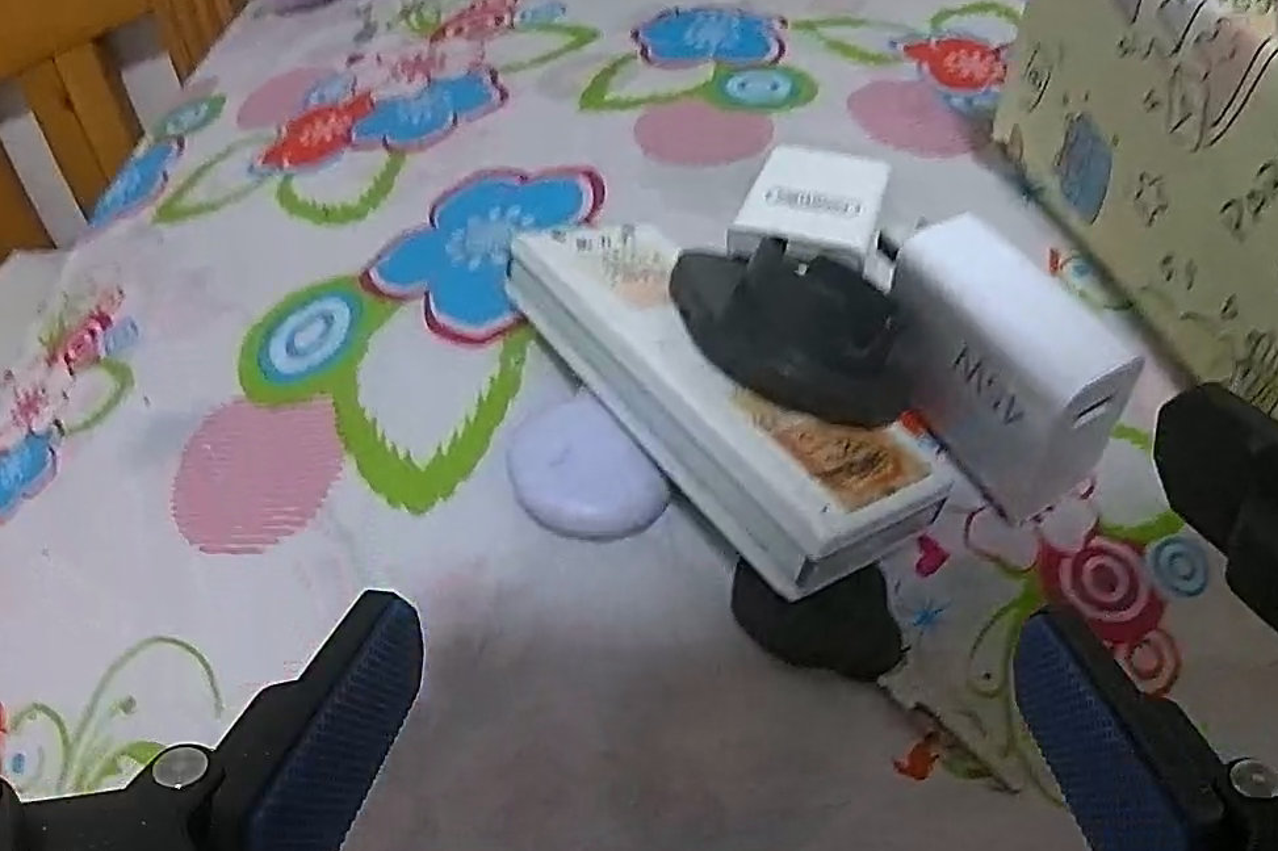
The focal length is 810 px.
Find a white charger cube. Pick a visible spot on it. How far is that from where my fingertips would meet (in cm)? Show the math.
Where the fingertips would meet: at (711, 590), depth ~ 13.1 cm
White charger cube: at (817, 198), depth ~ 22.4 cm
Ahead = object depth - fingertip depth = 22.4 - 13.1 = 9.3 cm
Right of the fingertips ~ 3.0 cm
Down from the fingertips ~ -8.6 cm
Distance = sqrt(ahead**2 + right**2 + down**2) = sqrt(9.3**2 + 3.0**2 + (-8.6)**2) = 13.0 cm
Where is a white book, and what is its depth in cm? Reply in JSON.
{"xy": [809, 502], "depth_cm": 14.6}
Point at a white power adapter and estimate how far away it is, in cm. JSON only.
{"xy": [1021, 377], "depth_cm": 15.4}
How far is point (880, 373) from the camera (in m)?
0.177
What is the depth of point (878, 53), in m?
0.349
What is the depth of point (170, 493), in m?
0.190
